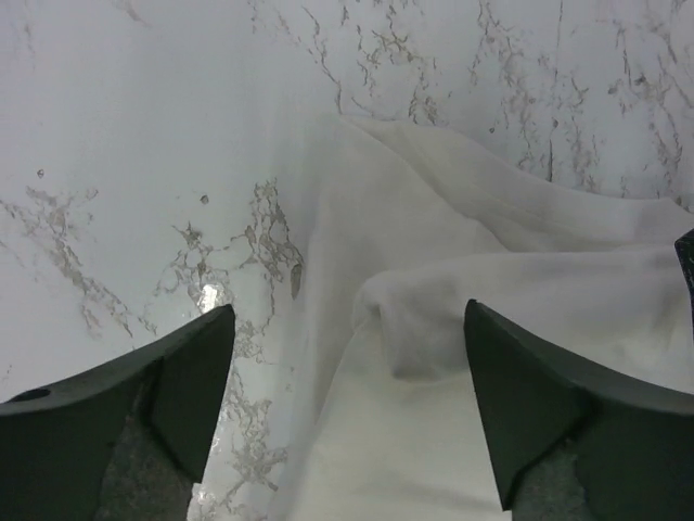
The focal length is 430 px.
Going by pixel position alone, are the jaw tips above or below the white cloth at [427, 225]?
below
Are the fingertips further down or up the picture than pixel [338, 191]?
down
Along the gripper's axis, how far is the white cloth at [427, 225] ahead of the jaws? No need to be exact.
approx. 0.07 m
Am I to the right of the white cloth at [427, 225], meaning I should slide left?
no
